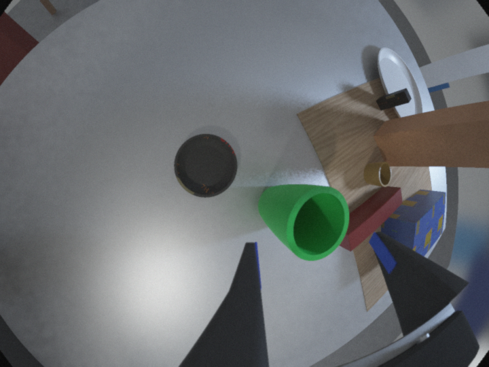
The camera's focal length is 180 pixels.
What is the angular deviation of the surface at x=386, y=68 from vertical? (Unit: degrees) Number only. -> 90
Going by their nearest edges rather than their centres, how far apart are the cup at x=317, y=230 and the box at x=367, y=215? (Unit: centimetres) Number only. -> 5
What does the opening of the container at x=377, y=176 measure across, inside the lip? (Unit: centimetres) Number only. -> 3
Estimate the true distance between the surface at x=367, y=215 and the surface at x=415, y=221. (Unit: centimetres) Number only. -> 8
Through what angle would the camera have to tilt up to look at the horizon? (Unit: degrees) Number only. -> 77
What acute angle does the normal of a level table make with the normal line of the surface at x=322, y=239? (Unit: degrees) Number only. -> 89
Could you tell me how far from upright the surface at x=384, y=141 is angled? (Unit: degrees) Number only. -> 0
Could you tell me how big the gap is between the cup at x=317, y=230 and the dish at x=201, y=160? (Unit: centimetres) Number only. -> 3
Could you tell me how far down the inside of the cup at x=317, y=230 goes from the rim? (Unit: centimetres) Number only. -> 7
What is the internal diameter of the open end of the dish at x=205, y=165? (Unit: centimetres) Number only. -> 5
